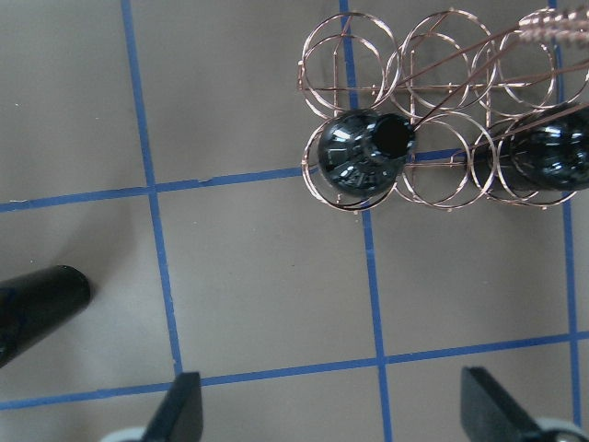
real distance the surface at (234, 379) to the surface at (312, 386) (cm):
9.6
nearest to cam (the surface at (389, 49)|the surface at (494, 157)):
surface at (494, 157)
the surface at (140, 402) camera depth (cm):
51.9
the surface at (532, 78) camera range (cm):
48.9
